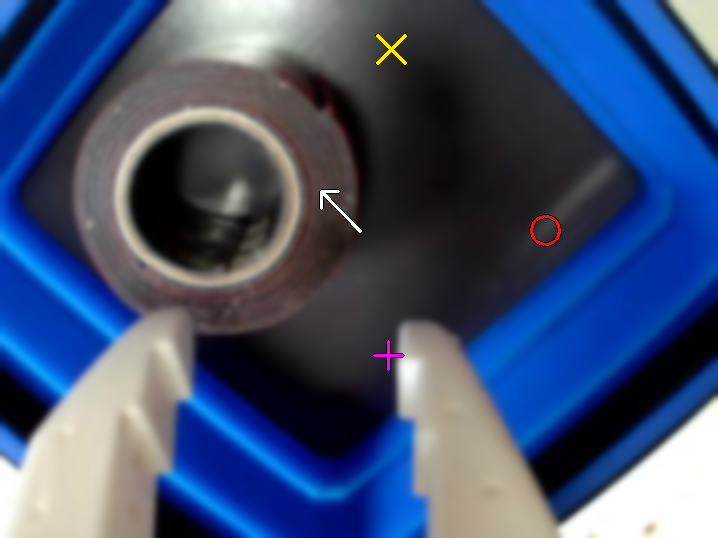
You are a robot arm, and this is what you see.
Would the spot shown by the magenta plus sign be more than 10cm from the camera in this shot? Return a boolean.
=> True
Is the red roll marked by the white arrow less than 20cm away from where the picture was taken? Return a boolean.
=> True
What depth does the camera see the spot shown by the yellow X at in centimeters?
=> 13.0
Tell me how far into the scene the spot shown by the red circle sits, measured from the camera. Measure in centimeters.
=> 14.3
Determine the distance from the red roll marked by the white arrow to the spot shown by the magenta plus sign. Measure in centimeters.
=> 10.0
